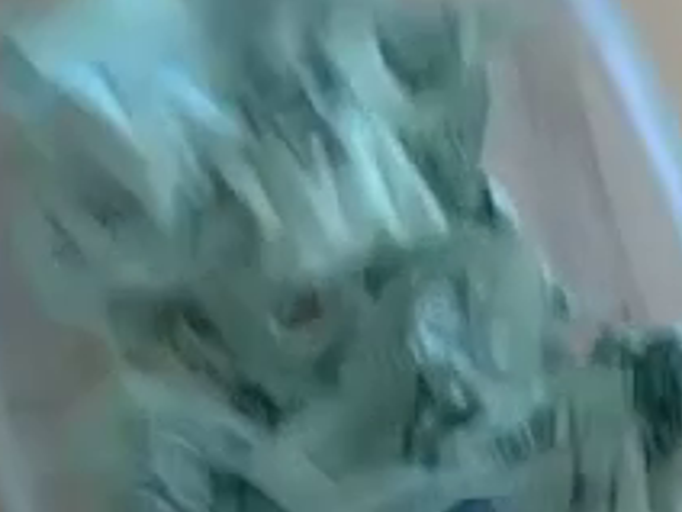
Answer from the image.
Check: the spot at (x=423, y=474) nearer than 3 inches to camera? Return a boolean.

false

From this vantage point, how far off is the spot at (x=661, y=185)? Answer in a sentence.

The spot at (x=661, y=185) is at a depth of 7.8 inches.

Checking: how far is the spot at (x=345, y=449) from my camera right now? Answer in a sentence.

The scene depth at the spot at (x=345, y=449) is 5.6 inches.

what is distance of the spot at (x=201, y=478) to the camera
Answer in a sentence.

The scene depth at the spot at (x=201, y=478) is 5.6 inches.

